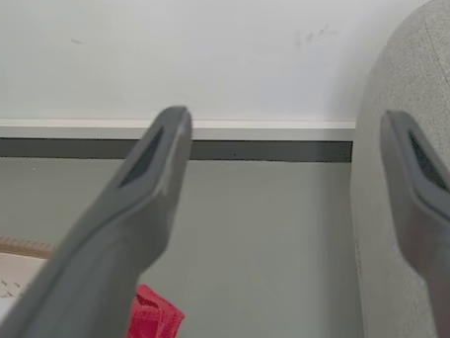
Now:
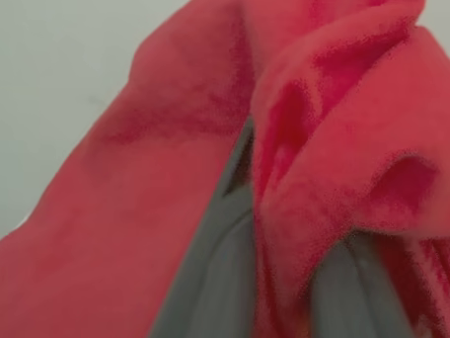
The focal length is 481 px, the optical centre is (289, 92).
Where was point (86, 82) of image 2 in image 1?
out of view
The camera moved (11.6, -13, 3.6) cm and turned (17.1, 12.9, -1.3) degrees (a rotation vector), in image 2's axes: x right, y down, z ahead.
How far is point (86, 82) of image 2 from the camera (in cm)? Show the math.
Same point in image 1: out of view, so can't triangulate
Depth by eye ≈ 44.6 cm
